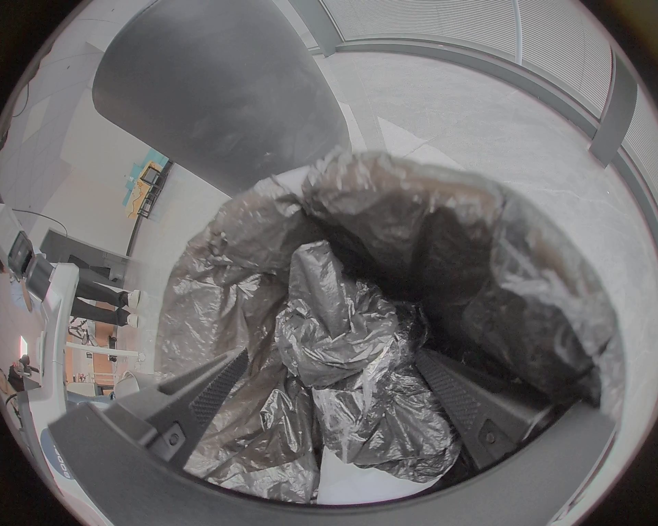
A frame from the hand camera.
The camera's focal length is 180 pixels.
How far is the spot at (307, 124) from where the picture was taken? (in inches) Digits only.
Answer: 8.9
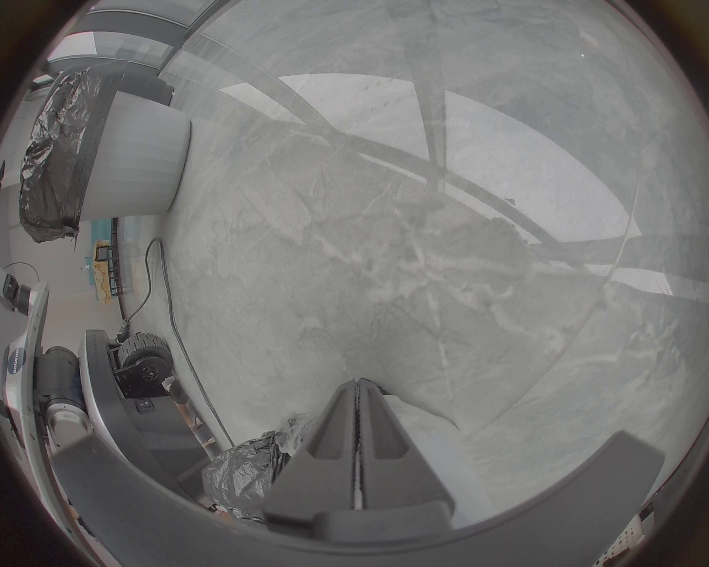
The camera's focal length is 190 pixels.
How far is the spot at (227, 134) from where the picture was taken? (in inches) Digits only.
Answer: 5.4
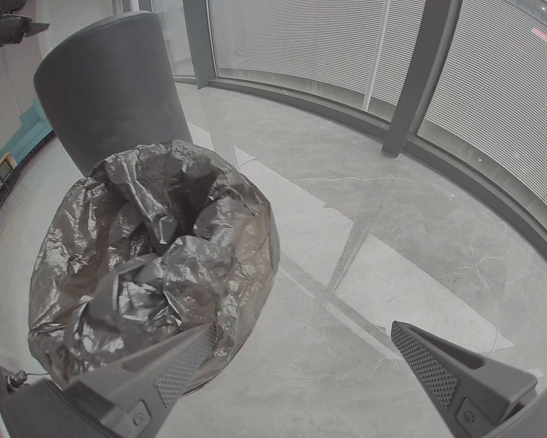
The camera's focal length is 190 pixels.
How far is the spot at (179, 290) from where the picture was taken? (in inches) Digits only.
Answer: 3.2
